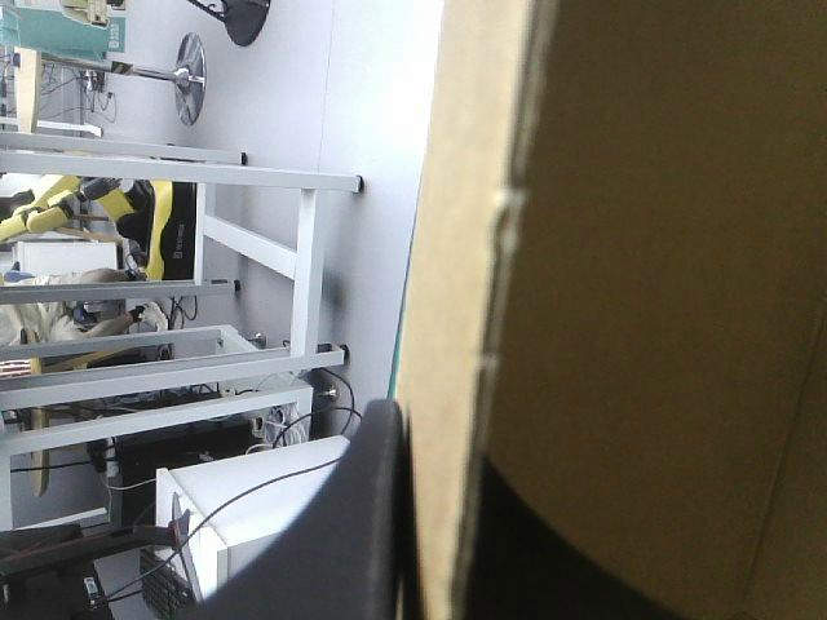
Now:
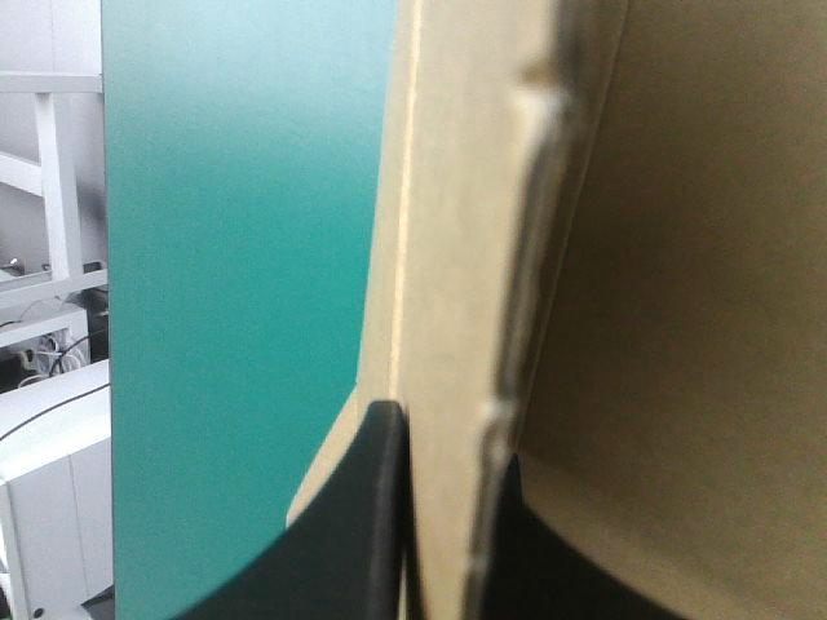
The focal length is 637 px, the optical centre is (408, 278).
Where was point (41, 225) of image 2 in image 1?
[286, 305]
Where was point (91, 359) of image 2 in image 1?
[310, 436]
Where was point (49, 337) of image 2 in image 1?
[278, 409]
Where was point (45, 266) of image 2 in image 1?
[285, 342]
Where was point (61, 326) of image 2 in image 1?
[290, 400]
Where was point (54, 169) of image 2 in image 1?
[308, 257]
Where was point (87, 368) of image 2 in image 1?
[306, 444]
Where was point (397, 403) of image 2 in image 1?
moved
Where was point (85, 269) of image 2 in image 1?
[318, 349]
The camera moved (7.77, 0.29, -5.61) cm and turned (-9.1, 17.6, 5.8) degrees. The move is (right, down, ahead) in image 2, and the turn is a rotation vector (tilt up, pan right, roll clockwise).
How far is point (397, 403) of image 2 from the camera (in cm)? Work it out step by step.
Same point in image 1: it moved, so can't triangulate
Estimated depth ~ 11.4 cm
